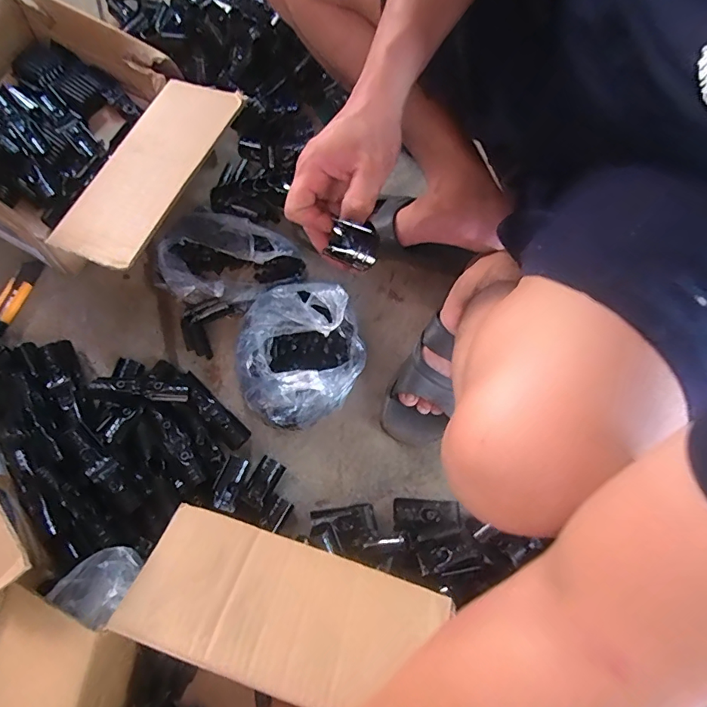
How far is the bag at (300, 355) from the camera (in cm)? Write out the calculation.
Endpoints: (303, 282), (302, 429)
Physical size ≈ 19.1 cm
Size in pixels = √((303 − 302)² + (429 − 282)²) = 147 px
Focal length ≈ 460 px
Depth = focal length × physical size ÷ size in pixels = 460 × 19.1 ÷ 147 = 59.8 cm
